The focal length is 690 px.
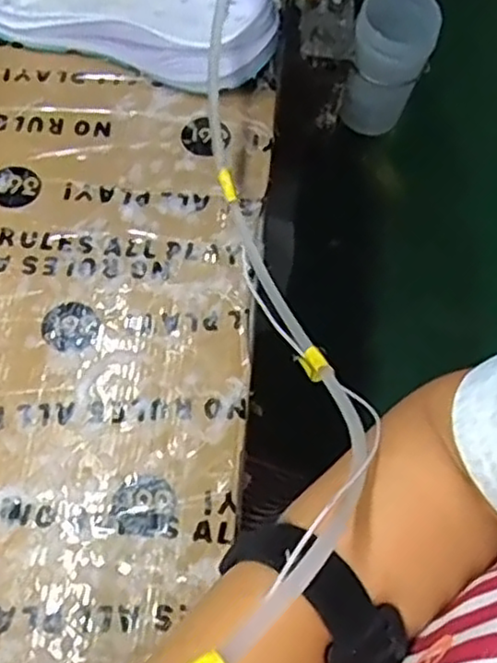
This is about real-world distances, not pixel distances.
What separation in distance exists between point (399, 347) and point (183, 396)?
1053 mm

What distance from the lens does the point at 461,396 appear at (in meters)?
0.286

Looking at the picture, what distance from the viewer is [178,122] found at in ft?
1.629

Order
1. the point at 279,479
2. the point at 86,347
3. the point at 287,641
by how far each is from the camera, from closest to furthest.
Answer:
the point at 287,641 → the point at 86,347 → the point at 279,479

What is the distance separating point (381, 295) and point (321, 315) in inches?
5.05

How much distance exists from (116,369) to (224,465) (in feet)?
0.284

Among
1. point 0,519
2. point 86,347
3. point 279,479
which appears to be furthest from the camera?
point 279,479

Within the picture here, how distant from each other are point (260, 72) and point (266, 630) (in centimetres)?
39.5

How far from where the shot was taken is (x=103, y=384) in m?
0.409

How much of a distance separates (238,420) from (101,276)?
12.8cm

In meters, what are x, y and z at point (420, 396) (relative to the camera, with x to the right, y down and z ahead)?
(0.078, 0.029, 0.311)

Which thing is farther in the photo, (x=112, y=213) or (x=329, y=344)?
(x=329, y=344)

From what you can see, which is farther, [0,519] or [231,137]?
[231,137]

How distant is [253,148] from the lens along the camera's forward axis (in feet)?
1.603

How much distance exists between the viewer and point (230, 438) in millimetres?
400

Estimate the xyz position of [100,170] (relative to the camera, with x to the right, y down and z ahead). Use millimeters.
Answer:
(-101, -109, 475)

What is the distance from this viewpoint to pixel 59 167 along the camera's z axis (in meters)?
0.474

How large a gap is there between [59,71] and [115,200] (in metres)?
0.120

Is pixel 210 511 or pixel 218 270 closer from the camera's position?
pixel 210 511

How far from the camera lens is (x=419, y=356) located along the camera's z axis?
139.8 cm

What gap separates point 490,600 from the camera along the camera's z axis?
9.41 inches

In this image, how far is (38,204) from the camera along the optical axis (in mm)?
461

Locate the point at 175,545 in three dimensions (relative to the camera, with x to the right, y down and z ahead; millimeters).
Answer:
(-39, 116, 372)
